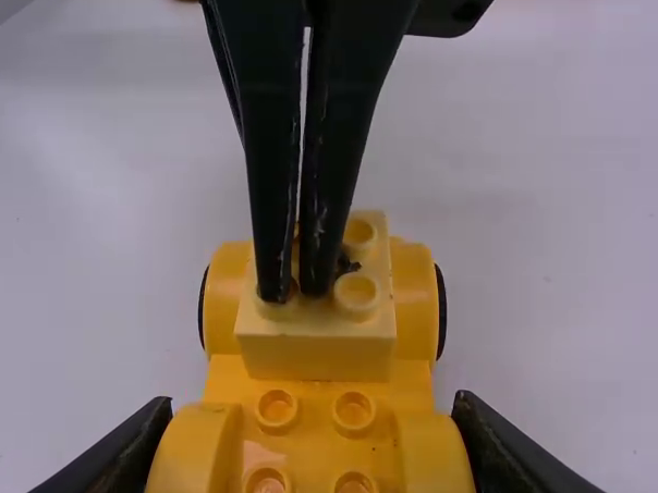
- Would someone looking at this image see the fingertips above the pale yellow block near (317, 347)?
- No
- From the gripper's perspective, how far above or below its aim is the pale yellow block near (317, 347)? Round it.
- Up 2 cm
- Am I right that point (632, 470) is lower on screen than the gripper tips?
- Yes
